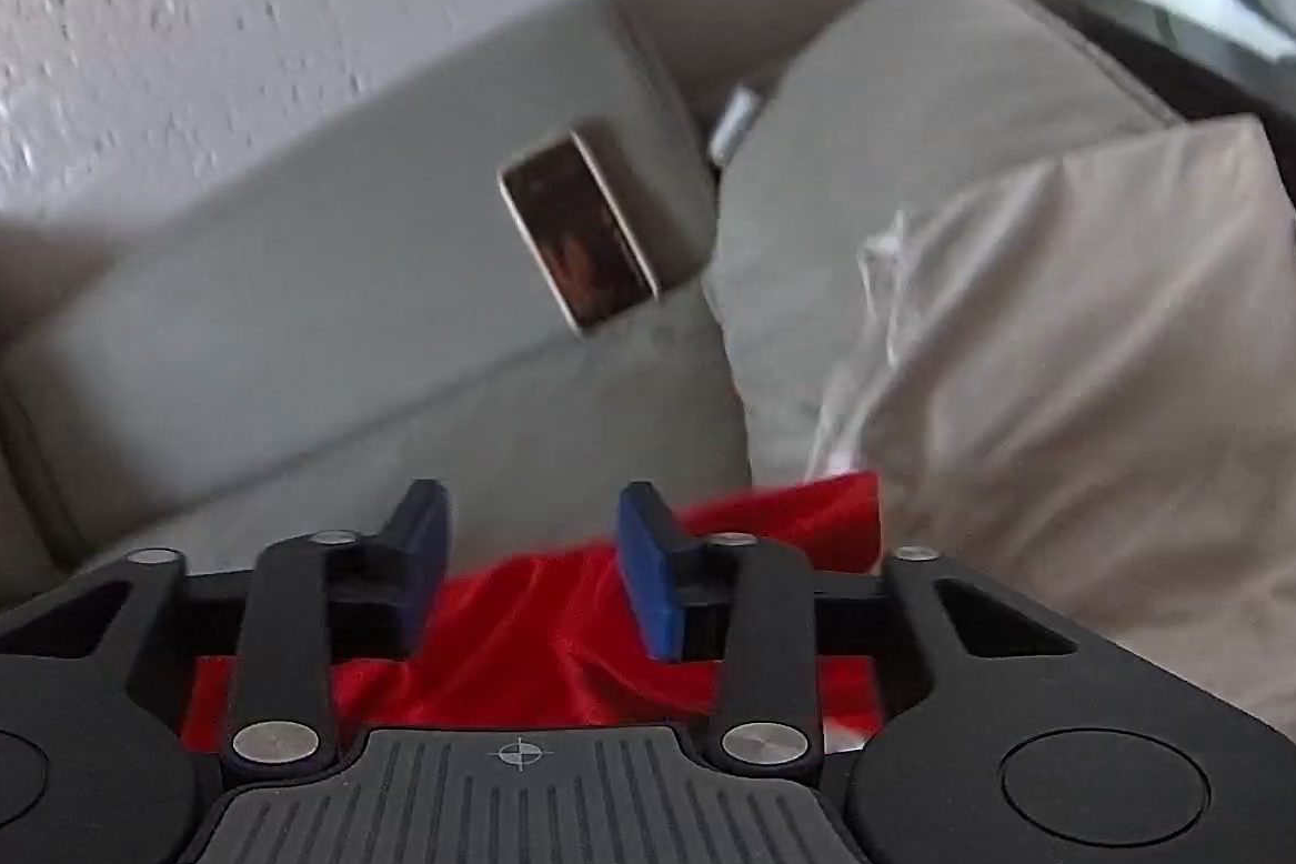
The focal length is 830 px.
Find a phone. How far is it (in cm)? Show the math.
Position in the image: (570, 218)
Edge pixels: (535, 151), (619, 313)
Span in pixels = √((619 - 535)² + (313 - 151)²) = 182 px
Real span ≈ 15.0 cm
Distance = focal length · real span / span in pixels = 830 · 15.0 / 182 = 68.4 cm
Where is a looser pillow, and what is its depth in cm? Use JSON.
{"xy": [1088, 393], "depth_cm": 23.7}
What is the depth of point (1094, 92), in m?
0.409
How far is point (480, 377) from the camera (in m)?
0.733
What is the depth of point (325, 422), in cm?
79.4
